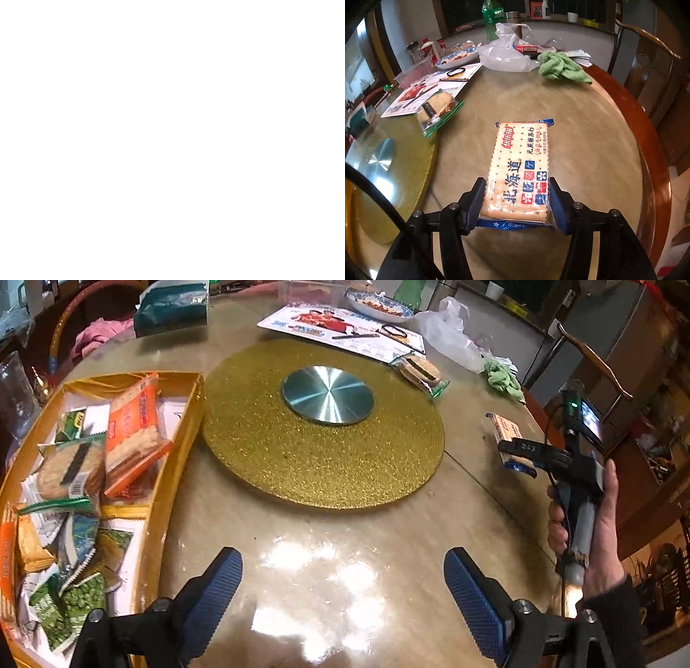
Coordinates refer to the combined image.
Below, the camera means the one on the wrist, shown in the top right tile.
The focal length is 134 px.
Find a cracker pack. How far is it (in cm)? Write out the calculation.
Pixel: (519, 170)
Edges: (489, 168), (549, 173)
Apparent span = √((549 − 489)² + (173 − 168)²) = 60 px
Real span ≈ 5.5 cm
Distance = focal length × real span ÷ apparent span = 134 × 5.5 ÷ 60 = 12.3 cm
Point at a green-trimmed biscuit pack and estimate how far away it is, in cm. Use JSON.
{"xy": [440, 110], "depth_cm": 18.0}
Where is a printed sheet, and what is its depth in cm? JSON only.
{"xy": [431, 88], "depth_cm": 27.0}
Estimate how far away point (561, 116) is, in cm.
20.1
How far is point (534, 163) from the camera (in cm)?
12.1
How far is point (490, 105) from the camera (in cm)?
23.0
